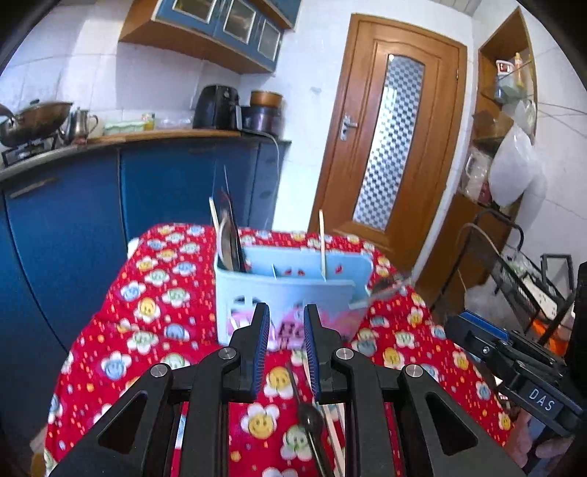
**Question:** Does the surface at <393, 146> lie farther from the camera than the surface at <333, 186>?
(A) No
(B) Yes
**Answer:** (A) No

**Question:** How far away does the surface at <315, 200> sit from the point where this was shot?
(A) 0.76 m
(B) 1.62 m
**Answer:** (B) 1.62 m

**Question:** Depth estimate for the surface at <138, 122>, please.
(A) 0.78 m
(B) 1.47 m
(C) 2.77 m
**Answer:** (A) 0.78 m

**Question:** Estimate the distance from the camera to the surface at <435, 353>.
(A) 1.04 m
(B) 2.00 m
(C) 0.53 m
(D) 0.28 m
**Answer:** (D) 0.28 m

